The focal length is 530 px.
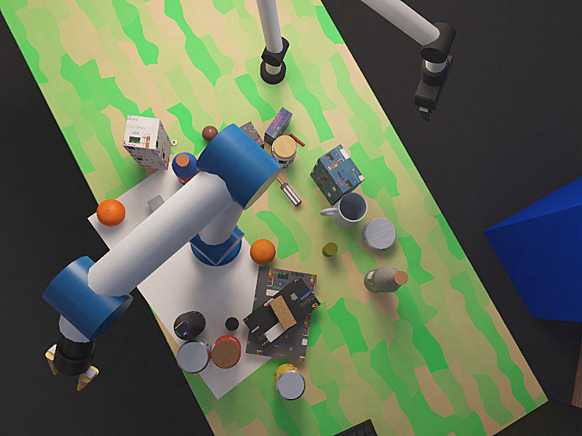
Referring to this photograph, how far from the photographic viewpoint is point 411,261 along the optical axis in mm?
1367

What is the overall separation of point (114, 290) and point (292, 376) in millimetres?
501

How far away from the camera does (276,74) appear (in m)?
1.373

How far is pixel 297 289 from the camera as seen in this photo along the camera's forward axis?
1.289m

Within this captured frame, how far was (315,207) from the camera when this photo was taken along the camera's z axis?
1366mm

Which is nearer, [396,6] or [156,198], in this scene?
[396,6]

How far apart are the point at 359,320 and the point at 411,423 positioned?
0.919 feet

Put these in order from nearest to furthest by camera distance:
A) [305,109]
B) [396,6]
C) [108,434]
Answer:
[396,6], [305,109], [108,434]

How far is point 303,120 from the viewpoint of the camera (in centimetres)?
139.8

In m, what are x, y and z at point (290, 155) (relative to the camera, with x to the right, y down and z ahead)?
(-0.001, -0.152, 1.273)

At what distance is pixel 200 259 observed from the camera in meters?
1.288

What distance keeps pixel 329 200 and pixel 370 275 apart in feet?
0.721

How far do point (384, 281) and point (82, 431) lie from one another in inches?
55.98

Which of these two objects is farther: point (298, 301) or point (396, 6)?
point (298, 301)

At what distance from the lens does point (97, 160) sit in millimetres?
1336

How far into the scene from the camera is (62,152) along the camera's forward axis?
2114 millimetres

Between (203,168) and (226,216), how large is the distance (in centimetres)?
15.5

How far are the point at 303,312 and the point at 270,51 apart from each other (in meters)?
0.632

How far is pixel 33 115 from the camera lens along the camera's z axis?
6.975 ft

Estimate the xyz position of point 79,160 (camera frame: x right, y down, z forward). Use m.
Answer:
(-0.535, -0.146, 1.332)

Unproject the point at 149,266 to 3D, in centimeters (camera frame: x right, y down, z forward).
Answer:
(-22.8, 7.8, 84.8)

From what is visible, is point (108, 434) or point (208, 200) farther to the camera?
point (108, 434)

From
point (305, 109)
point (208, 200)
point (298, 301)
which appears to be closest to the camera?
point (208, 200)
